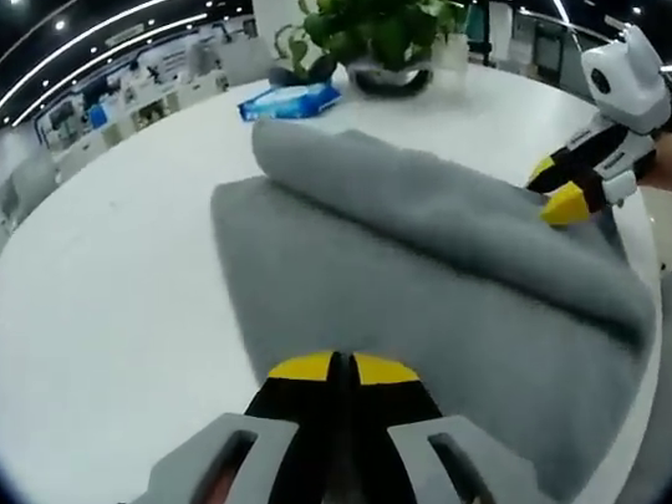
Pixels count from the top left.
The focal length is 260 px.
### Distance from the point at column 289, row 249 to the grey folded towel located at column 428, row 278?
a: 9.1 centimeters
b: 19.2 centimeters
a

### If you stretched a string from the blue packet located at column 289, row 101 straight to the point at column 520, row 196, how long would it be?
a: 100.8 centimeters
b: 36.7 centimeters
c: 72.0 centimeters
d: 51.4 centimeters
b

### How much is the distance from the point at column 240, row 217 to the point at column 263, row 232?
3.3 centimeters

